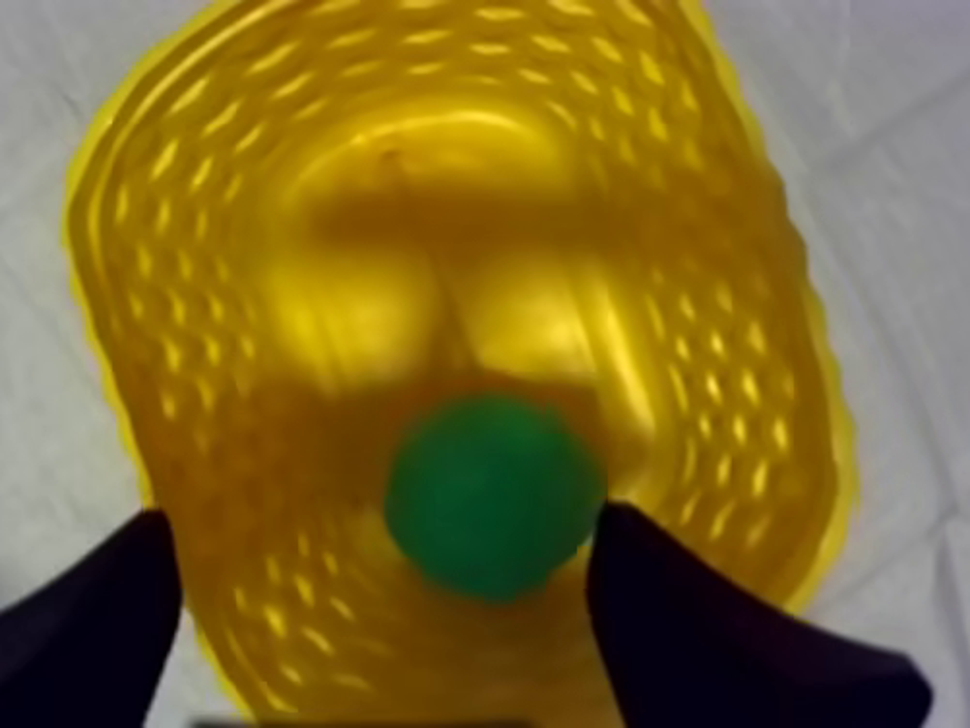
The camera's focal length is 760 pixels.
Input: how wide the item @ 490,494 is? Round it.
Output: around 0.06 meters
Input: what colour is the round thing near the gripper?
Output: It's green.
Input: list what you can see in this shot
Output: A yellow plastic basket, a round green object, dark gripper fingers and a pale, creased surface underneath.
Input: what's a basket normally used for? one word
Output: Storage
